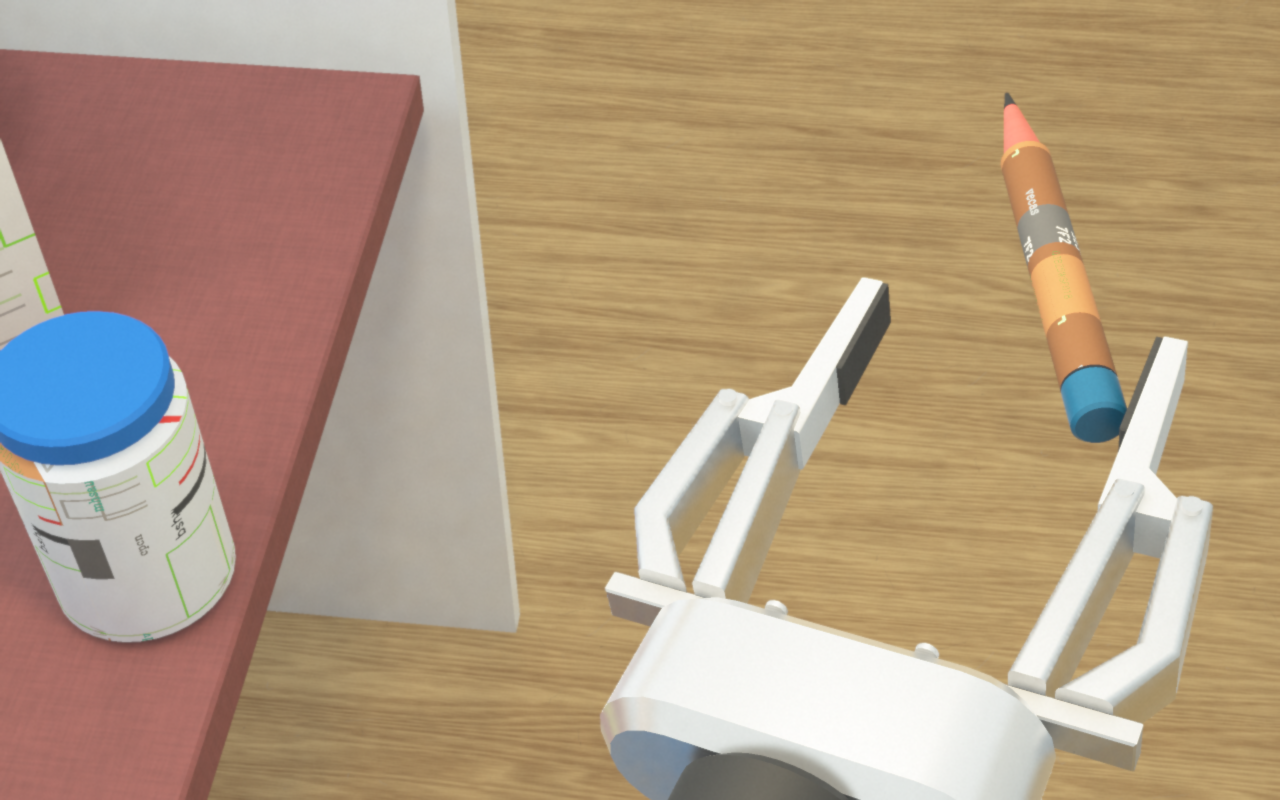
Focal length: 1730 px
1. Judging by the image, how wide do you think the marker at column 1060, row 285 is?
14 millimetres.
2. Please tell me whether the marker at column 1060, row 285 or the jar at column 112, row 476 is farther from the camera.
The jar.
